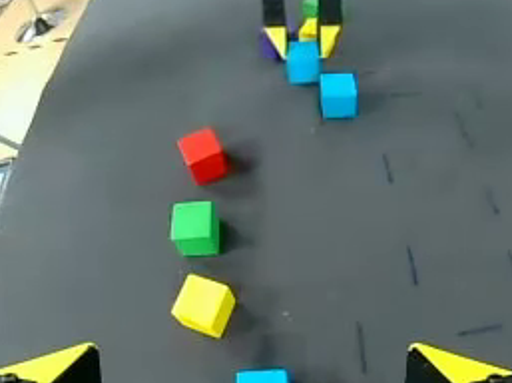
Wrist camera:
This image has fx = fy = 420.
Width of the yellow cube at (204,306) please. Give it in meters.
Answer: Approximately 0.034 m.
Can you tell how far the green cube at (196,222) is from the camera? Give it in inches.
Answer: Approximately 11.9 in.
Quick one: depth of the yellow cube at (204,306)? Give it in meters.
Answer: Approximately 0.265 m.
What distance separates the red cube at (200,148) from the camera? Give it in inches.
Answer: Approximately 13.4 in.
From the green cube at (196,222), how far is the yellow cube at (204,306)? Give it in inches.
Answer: Approximately 2.6 in.
